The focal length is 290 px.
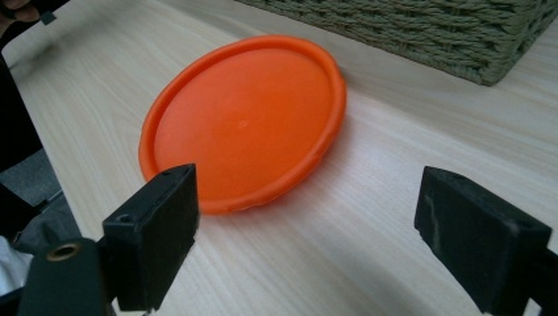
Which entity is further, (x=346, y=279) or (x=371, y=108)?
(x=371, y=108)

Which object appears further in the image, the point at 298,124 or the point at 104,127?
the point at 104,127

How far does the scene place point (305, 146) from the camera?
7.11 inches

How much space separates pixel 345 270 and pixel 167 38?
305 millimetres

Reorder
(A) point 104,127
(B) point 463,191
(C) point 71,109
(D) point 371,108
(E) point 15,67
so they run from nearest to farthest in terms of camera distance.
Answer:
(B) point 463,191
(D) point 371,108
(A) point 104,127
(C) point 71,109
(E) point 15,67

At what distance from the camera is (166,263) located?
0.073 meters

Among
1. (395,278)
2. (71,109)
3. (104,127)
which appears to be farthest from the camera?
(71,109)

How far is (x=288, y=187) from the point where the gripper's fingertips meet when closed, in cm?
4.3

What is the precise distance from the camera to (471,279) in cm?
7.2

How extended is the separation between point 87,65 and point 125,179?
21.1 centimetres

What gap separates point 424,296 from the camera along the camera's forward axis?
128 millimetres

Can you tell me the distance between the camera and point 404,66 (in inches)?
7.88

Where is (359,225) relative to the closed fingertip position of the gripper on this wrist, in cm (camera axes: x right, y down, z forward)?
(3.5, 3.0, 4.0)

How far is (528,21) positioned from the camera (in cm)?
14.3

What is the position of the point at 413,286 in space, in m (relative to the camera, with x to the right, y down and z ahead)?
(0.062, 0.059, 0.131)

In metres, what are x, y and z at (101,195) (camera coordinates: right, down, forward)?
(-0.137, 0.029, 0.221)

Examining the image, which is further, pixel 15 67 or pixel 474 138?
pixel 15 67

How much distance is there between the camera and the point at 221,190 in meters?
0.179

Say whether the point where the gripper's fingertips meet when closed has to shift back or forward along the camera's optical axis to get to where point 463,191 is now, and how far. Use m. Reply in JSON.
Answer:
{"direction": "back", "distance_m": 0.036}

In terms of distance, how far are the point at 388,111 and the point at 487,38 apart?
0.062 meters

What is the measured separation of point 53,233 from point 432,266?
39.7 cm

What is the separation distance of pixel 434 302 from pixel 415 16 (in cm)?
16.0

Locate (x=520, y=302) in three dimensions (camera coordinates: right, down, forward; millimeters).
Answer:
(55, 33, 64)

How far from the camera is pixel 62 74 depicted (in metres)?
0.352

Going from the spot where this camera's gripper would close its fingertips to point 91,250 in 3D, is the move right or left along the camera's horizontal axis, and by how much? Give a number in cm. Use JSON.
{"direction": "left", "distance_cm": 4.7}

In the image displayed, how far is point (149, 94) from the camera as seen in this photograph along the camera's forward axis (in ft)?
0.899

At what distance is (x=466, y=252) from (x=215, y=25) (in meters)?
0.308
